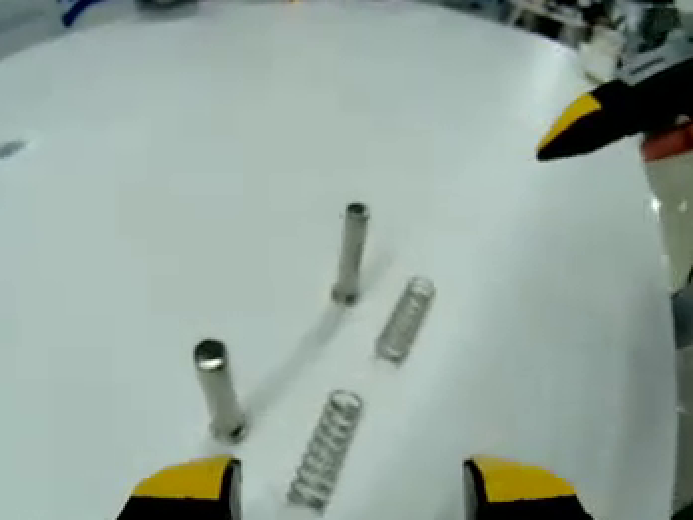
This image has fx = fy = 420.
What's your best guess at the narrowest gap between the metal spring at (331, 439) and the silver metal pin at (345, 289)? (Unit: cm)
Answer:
6 cm.
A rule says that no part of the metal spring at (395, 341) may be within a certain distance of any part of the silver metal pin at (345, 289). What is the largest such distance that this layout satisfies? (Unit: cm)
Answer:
2 cm.
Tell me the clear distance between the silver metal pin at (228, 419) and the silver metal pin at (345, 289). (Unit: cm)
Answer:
9 cm.
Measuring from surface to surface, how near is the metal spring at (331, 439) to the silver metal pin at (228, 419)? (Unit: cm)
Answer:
3 cm.
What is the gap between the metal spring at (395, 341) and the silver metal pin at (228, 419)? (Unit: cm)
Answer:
7 cm.
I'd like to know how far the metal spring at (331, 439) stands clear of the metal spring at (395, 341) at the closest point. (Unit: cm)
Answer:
3 cm.
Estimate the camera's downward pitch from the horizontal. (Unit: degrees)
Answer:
42°.
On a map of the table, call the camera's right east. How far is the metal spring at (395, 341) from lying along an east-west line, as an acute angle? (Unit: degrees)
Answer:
64°.
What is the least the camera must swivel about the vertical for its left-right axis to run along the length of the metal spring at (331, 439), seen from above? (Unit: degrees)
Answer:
71°.
